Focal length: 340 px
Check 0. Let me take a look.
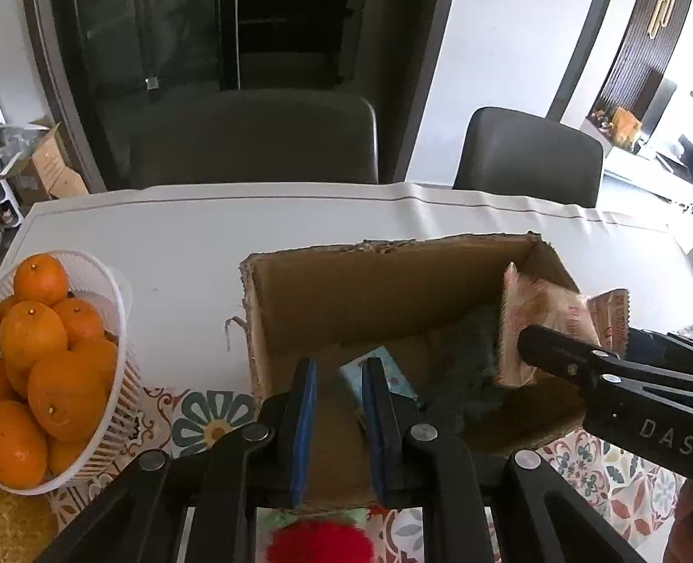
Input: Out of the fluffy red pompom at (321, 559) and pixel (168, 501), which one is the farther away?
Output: The fluffy red pompom at (321, 559)
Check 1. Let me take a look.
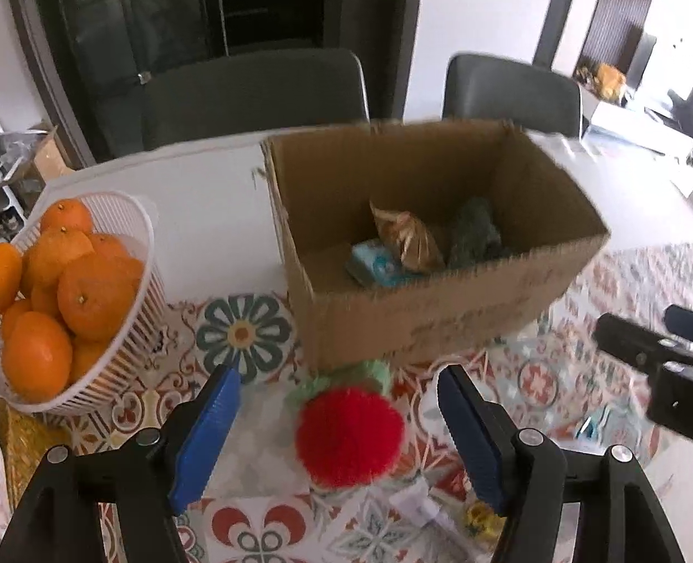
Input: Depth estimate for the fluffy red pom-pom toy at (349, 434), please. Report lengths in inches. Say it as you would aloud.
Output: Eight inches
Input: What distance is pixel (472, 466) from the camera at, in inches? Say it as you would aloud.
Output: Three inches
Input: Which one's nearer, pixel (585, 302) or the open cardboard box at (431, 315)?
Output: The open cardboard box at (431, 315)
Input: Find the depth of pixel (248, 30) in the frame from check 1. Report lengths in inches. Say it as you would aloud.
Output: Ninety inches
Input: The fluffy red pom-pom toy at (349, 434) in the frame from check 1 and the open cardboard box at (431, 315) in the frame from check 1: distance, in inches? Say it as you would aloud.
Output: Four inches
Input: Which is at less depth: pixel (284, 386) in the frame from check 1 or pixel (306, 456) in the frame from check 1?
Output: Pixel (306, 456) in the frame from check 1
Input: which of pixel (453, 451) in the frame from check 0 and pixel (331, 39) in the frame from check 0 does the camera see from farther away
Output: Pixel (331, 39) in the frame from check 0
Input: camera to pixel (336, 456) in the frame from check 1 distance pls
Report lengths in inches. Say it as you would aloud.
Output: Eight inches
